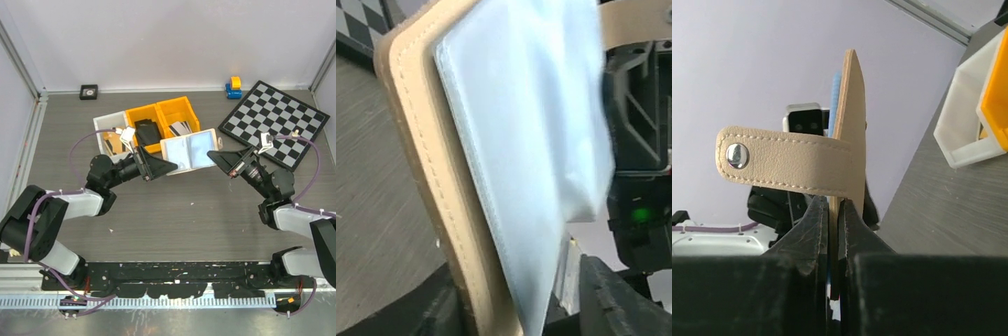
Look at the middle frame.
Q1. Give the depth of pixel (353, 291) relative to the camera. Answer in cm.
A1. 35.9

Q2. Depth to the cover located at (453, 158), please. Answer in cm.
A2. 10.5

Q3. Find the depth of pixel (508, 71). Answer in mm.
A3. 130

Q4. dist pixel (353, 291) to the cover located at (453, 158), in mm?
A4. 290

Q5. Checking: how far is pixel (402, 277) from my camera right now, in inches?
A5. 16.3

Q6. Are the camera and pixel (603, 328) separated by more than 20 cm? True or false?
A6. False

